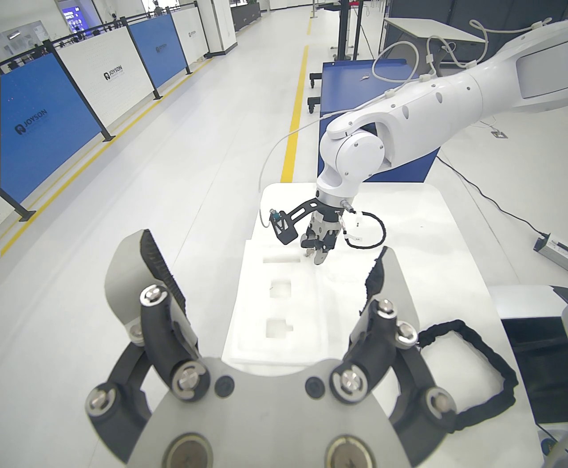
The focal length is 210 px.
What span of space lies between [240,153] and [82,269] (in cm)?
163.0

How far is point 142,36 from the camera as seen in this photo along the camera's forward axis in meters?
3.134

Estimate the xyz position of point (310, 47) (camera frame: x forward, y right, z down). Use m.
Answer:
(4.449, 0.845, -4.191)

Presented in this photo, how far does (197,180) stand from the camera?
6.278 ft

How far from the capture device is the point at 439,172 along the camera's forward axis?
1631 millimetres

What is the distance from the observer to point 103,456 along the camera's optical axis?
779 mm

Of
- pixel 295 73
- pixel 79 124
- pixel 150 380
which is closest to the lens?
pixel 150 380

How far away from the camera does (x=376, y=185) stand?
2.414ft

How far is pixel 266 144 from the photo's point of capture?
2.164 meters

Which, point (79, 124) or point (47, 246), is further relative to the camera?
point (79, 124)

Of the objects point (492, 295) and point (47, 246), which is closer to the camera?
point (492, 295)

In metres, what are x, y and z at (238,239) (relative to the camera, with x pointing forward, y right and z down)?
(1.432, -0.221, 0.010)

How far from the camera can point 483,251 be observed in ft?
3.848

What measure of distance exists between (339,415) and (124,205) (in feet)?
7.331

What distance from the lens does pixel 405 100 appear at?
0.940 ft

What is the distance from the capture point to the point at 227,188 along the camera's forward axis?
179.4cm

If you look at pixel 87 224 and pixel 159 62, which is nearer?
pixel 87 224

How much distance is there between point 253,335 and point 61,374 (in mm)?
1307

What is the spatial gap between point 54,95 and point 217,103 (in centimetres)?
190.8

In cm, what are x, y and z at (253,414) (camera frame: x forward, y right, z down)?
(5.4, -0.5, 4.6)

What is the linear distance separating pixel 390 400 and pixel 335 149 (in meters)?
0.450

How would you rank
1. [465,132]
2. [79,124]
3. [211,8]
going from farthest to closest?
[211,8] → [79,124] → [465,132]

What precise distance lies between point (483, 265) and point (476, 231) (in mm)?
260
